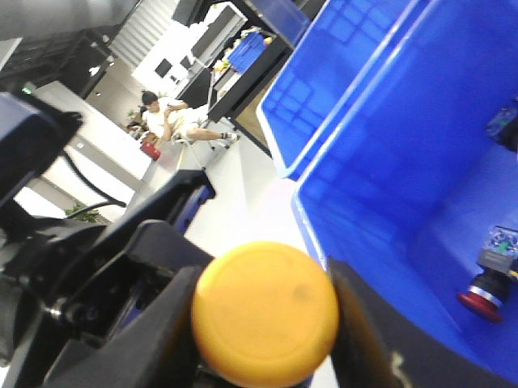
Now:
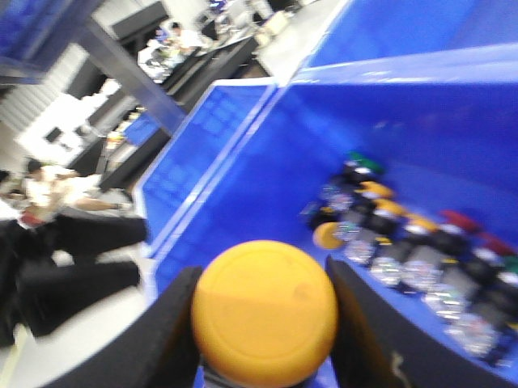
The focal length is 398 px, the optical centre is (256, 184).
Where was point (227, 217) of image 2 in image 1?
[387, 128]
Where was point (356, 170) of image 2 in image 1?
out of view
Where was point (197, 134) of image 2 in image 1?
[323, 42]
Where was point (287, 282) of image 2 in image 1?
moved
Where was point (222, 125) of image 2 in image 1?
[352, 29]
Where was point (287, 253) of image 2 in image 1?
moved
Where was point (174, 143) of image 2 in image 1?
[295, 54]
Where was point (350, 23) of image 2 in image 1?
out of view
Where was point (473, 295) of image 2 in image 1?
out of view
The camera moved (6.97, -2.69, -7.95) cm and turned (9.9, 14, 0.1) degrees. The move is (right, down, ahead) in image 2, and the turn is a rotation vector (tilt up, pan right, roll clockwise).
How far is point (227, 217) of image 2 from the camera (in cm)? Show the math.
Match in image 1: (387, 128)
Lens distortion: small
Without the rotation = (387, 128) rotated by (-9.9, -14, -0.1) degrees = (284, 198)
Parallax in x = 284 − 227 = 57 px
Pixels from centre = 284 − 256 = 28 px
Depth = (focal length × move right − pixels from centre × move ahead) / parallax = (398 × 6.97 − 28 × (-7.95)) / 57 = (2774.06 − (-222.6)) / 57 = 2996.66 / 57 = 52.6 cm
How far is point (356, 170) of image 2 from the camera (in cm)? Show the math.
Match in image 1: out of view, so can't triangulate
Estimated depth ≈ 50.9 cm
